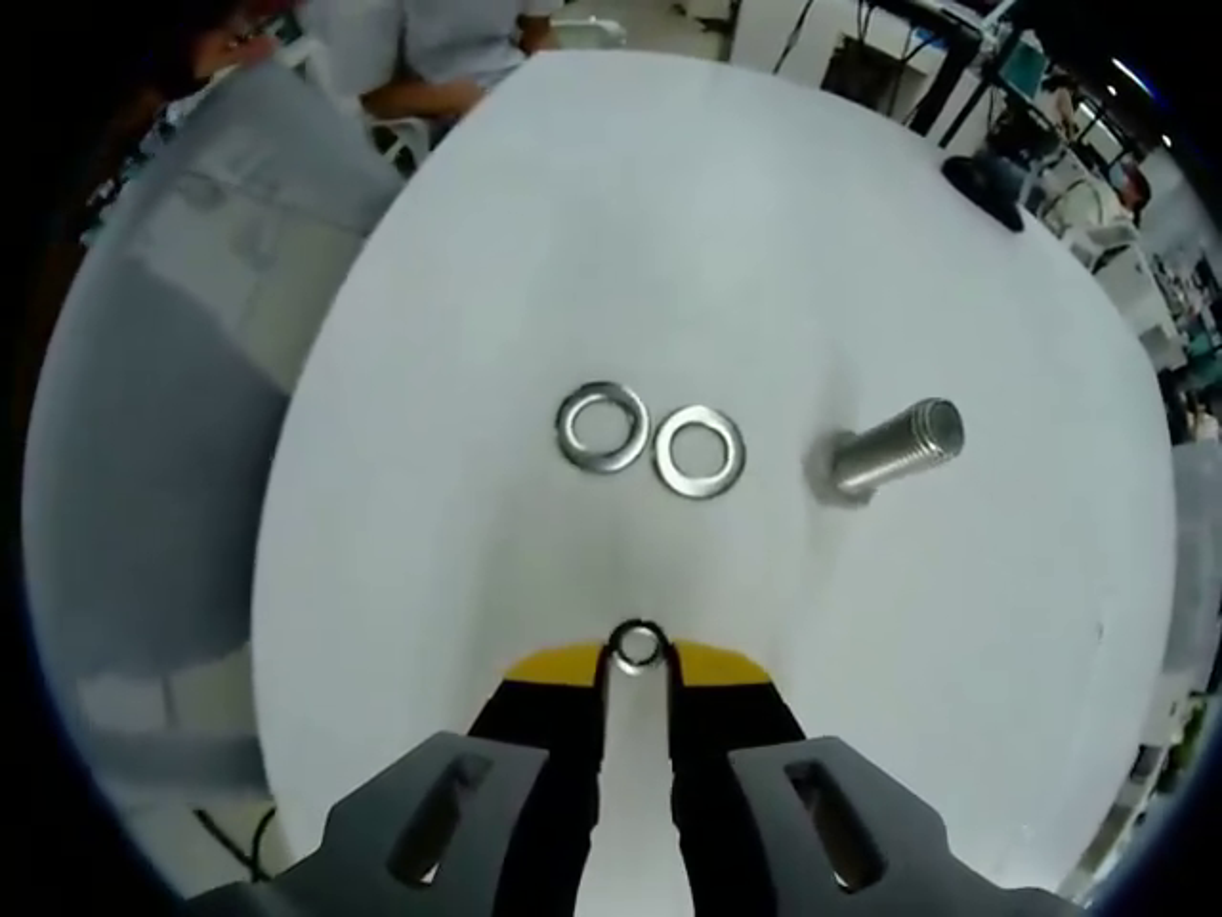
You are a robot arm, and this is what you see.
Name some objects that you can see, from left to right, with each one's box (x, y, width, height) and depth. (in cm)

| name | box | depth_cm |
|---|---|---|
| silver metal washer | [556, 382, 95, 92] | 15.3 |
| silver metal washer | [655, 405, 92, 94] | 14.9 |
| silver metal bolt | [831, 399, 133, 103] | 8.6 |

